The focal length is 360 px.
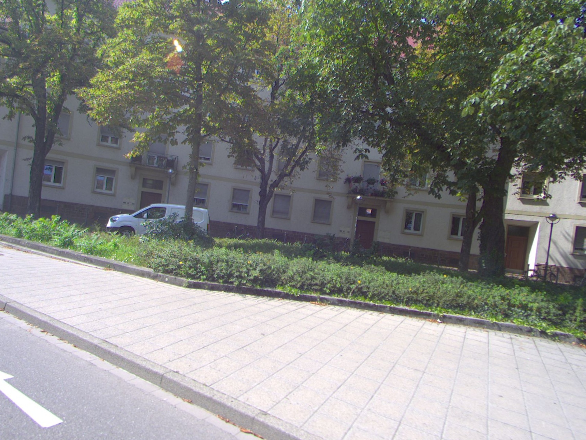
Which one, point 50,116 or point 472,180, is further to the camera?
point 50,116

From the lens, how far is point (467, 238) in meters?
21.4

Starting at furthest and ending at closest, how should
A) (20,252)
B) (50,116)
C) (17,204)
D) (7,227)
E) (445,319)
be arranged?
(17,204) > (50,116) > (7,227) > (20,252) > (445,319)

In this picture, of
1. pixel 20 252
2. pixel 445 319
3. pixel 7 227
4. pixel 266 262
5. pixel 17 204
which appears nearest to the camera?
pixel 445 319

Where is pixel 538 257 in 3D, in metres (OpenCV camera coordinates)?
(15.20, 2.25, 23.32)

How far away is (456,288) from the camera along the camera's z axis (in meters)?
6.91

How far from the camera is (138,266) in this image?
7.55 meters

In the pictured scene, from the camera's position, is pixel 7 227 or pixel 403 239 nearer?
pixel 7 227

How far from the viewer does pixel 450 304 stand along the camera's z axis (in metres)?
6.57

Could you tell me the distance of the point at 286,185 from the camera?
86.2 feet

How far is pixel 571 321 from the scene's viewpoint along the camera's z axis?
6.19m

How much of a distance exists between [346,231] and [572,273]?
44.6 feet

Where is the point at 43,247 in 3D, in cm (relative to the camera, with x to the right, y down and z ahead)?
(-632, 66, 879)

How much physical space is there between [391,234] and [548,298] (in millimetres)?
19410

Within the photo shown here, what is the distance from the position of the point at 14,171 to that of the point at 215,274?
21.4m

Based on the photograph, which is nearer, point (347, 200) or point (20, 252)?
point (20, 252)

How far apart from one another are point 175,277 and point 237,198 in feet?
64.5

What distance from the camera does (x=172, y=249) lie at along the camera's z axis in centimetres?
703

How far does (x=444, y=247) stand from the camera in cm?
2503

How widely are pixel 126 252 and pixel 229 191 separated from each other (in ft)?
55.5

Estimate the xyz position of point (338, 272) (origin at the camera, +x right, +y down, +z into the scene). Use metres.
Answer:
(0.85, 0.97, 6.95)

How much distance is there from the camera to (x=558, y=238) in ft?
75.4

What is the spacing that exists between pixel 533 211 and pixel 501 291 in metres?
20.3
